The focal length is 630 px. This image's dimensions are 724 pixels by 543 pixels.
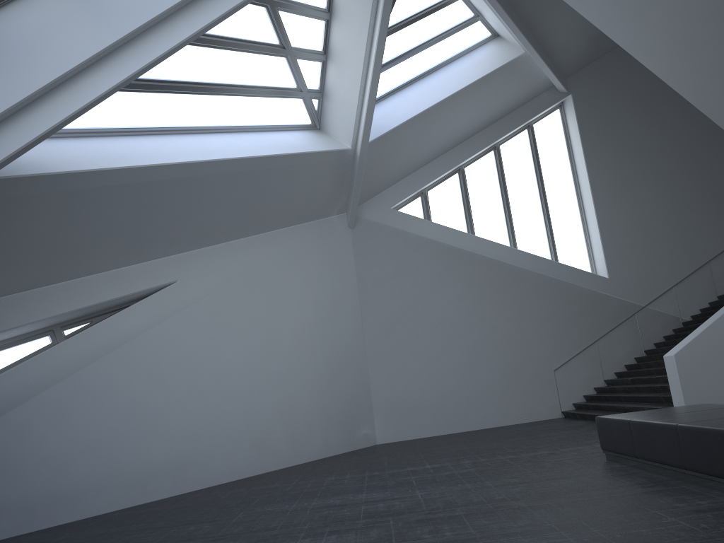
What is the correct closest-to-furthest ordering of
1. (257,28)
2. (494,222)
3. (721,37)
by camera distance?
(721,37) → (257,28) → (494,222)

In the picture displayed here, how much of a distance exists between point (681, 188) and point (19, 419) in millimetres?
19088

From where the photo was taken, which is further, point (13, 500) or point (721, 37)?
point (721, 37)

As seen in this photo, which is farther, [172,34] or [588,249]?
[588,249]

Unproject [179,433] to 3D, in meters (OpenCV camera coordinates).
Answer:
(-3.07, 2.73, 10.56)

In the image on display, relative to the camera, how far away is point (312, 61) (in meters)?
13.6

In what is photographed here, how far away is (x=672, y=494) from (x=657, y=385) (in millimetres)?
8488

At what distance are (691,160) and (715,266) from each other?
138 inches

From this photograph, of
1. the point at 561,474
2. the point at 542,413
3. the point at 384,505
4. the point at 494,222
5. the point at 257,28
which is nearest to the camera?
the point at 384,505

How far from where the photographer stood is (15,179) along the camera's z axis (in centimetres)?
803

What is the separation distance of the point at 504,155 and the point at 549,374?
6.66m

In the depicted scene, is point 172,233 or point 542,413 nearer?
point 172,233

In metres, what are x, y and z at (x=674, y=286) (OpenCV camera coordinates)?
(9.38, 0.46, 18.85)

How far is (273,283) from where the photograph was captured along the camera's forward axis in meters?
13.5

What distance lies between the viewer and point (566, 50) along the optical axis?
725 inches

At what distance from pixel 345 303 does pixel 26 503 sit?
8714 mm

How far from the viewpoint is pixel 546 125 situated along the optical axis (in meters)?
19.7

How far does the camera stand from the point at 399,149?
16.3 metres

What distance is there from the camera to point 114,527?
25.4 ft

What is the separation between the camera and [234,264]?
12.6 m

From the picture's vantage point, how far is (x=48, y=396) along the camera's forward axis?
28.8 ft

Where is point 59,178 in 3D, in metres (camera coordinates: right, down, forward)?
(-4.14, -1.27, 8.57)

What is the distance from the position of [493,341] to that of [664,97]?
410 inches
